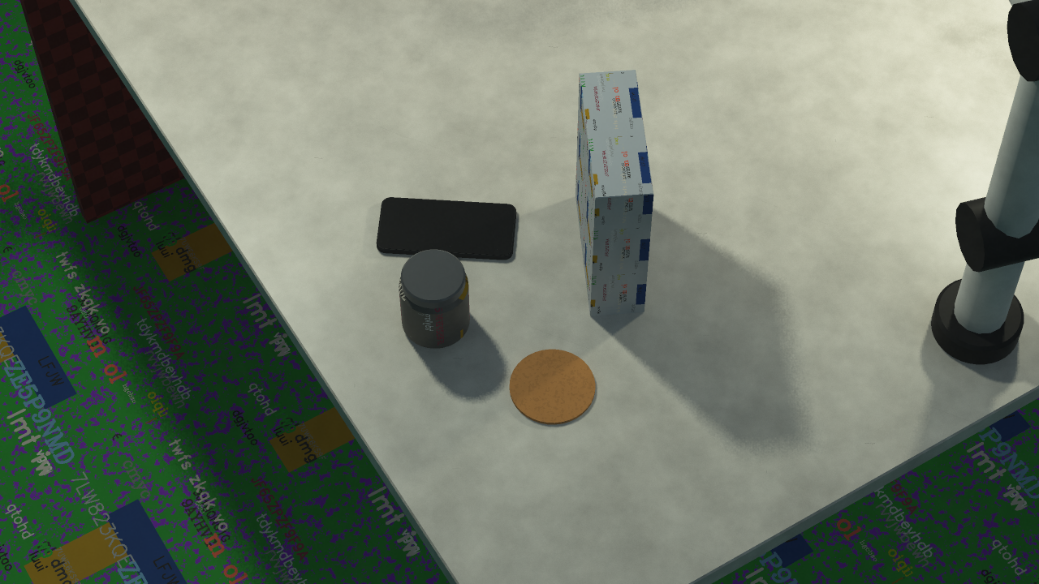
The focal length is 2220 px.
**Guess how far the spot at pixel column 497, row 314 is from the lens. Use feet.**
8.1

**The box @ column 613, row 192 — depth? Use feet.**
7.5

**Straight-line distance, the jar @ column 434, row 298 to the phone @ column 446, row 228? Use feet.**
0.6

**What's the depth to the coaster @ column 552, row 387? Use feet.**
7.9

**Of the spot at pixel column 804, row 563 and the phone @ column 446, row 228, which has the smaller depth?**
phone @ column 446, row 228

